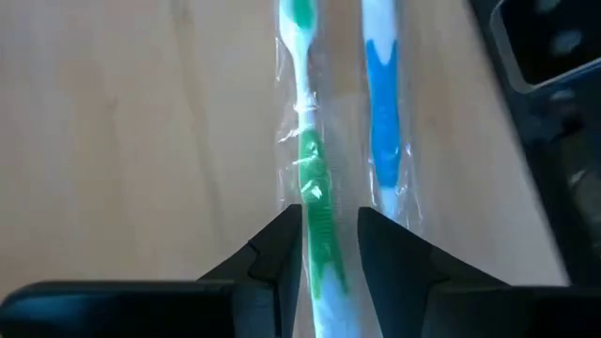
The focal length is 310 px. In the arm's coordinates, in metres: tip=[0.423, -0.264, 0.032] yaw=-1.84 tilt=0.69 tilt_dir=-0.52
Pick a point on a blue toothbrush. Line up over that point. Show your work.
Blue toothbrush: pixel (389, 139)
Spot straight below the gripper: (329, 225)
Gap right in the picture: about 0.024 m
Gap up in the picture: about 0.034 m
Picture right, in the arm's axes = (cos(yaw), sin(yaw)) = (cos(-1.84), sin(-1.84)) = (-0.266, -0.964)
Picture up, in the arm's axes = (-sin(yaw), cos(yaw)) = (0.964, -0.266)
Move = gap right * picture right + gap up * picture up = 0.024 * (-0.266, -0.964) + 0.034 * (0.964, -0.266) = (0.026, -0.032) m
New position = tip + move = (0.423, -0.264) + (0.026, -0.032) = (0.449, -0.296) m
Distance to move = sqrt(0.026^2 + (-0.032)^2) = 0.041 m
Lined up before the move (within 0.02 m)? 0.041 >= 0.02, so no
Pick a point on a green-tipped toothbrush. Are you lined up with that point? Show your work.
Green-tipped toothbrush: pixel (332, 319)
Spot straight below the gripper: (329, 225)
Gap right in the picture: about 0.001 m
Gap up in the picture: about -0.032 m
Picture right, in the arm's axes = (cos(yaw), sin(yaw)) = (cos(-1.84), sin(-1.84)) = (-0.266, -0.964)
Picture up, in the arm's axes = (-sin(yaw), cos(yaw)) = (0.964, -0.266)
Move = gap right * picture right + gap up * picture up = 0.001 * (-0.266, -0.964) + (-0.032) * (0.964, -0.266) = (-0.031, 0.008) m
New position = tip + move = (0.423, -0.264) + (-0.031, 0.008) = (0.392, -0.256) m
Distance to move = sqrt((-0.031)^2 + 0.008^2) = 0.032 m
Lined up (within 0.02 m)? 0.032 >= 0.02, so no
